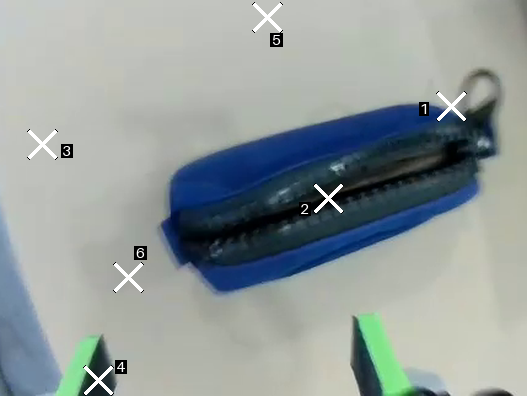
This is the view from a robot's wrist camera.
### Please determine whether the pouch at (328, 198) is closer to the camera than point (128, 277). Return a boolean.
true

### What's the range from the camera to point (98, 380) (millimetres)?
It's 122mm away.

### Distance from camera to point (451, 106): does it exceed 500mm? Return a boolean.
false

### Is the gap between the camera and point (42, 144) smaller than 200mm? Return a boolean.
false

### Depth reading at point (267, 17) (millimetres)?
The depth is 332mm.

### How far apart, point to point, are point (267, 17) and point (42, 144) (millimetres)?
Around 203mm, point to point.

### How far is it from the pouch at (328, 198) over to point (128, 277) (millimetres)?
Close to 172mm.

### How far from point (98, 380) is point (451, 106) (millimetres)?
Somewhere around 339mm.

